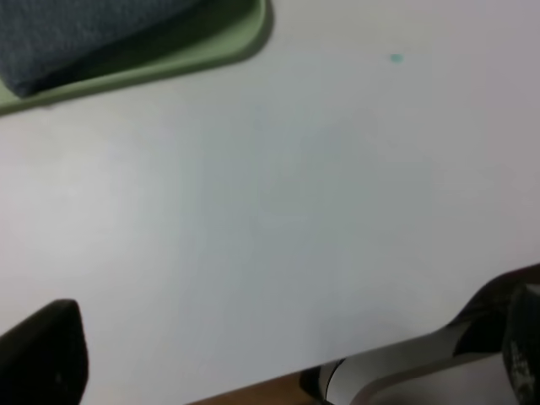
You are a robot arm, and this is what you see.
Prompt: Need depth of the spot at pixel [116, 34] from the camera. (in cm)
Response: I'd say 31.7 centimeters.

Prompt: Let me know the depth of the spot at pixel [227, 57]. (in cm)
Response: Depth: 35.5 centimeters.

Prompt: How far away from the viewer does the spot at pixel [156, 307] sit, in cm?
Response: Its depth is about 33.8 centimeters.

Prompt: Find the distance between the spot at pixel [349, 153] and the camera. (in cm)
Response: It's about 35.0 centimeters away.

Prompt: The spot at pixel [416, 125] is how far from the camera, in cm?
Response: 35.3 centimeters from the camera.

Prompt: At what distance from the camera does the spot at pixel [453, 277] appear, in cm?
Response: I'd estimate 34.1 centimeters.

Prompt: Estimate how far the spot at pixel [116, 34] lies from the spot at pixel [416, 125] in the physical scene. (in cm)
Response: Somewhere around 20.3 centimeters.

